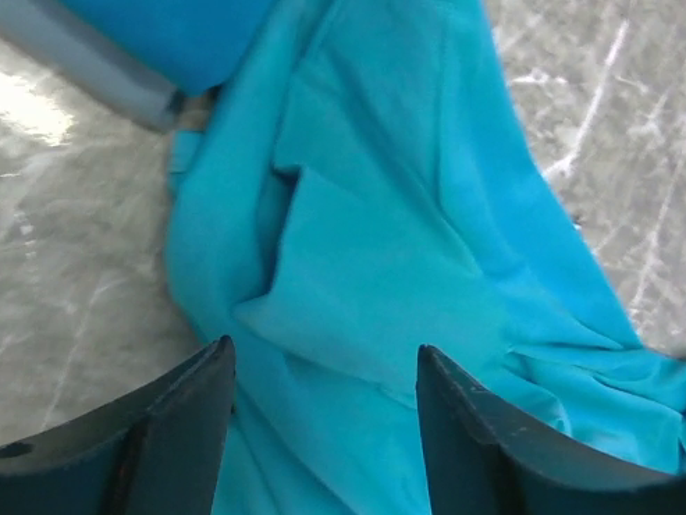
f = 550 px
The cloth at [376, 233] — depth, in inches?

8.9

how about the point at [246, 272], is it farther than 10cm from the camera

Yes.

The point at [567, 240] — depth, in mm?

309

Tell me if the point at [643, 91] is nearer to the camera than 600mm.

Yes.

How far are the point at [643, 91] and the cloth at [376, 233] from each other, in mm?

239

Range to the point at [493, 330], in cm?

26.4

